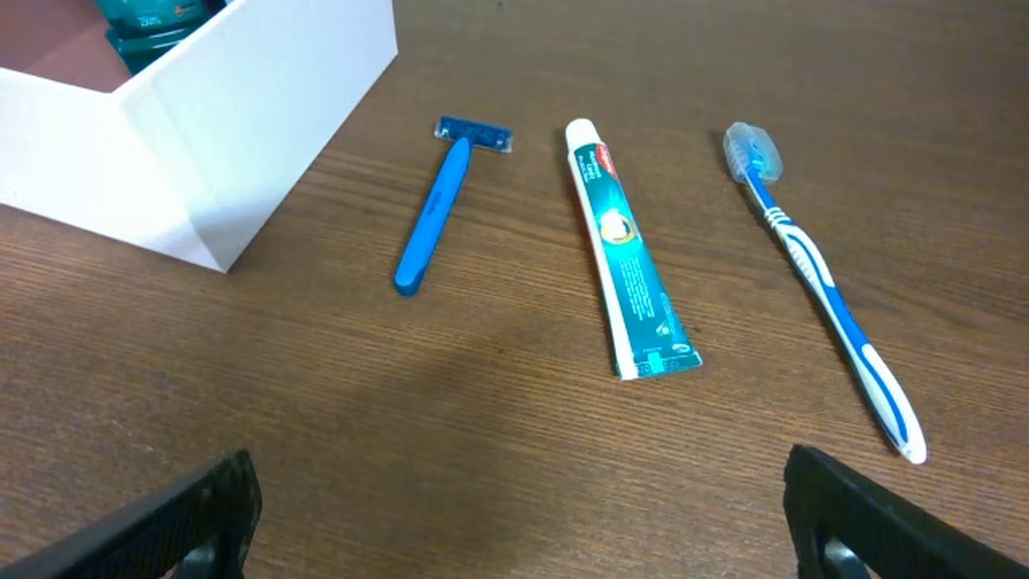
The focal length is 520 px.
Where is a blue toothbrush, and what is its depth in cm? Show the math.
Pixel: (751, 155)
Edges: (734, 125), (912, 462)
Span in the image = √((912 − 734)² + (462 − 125)²) = 381 px
Actual span ≈ 18.8 cm
Depth = focal length × actual span ÷ span in the image = 520 × 18.8 ÷ 381 = 25.7 cm
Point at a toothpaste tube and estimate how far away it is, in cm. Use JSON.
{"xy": [655, 353], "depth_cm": 21.6}
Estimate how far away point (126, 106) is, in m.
0.163
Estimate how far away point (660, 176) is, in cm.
29.1
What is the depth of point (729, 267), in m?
0.256
